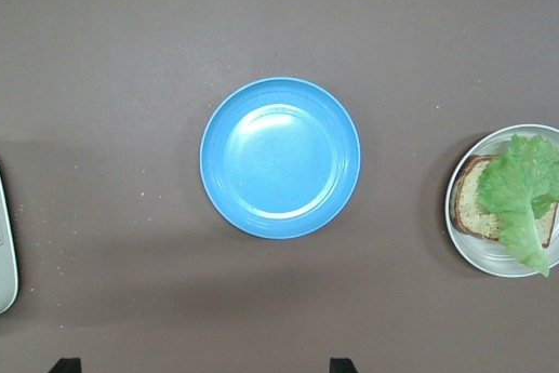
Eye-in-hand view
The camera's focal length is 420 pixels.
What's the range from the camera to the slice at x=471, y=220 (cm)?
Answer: Its depth is about 53.6 centimeters.
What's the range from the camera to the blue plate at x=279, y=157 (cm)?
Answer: Its depth is about 53.5 centimeters.
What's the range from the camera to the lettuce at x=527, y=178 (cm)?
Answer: Its depth is about 50.9 centimeters.
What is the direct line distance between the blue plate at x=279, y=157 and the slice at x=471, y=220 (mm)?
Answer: That's roughly 261 millimeters.
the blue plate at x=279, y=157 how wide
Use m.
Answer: 0.198 meters
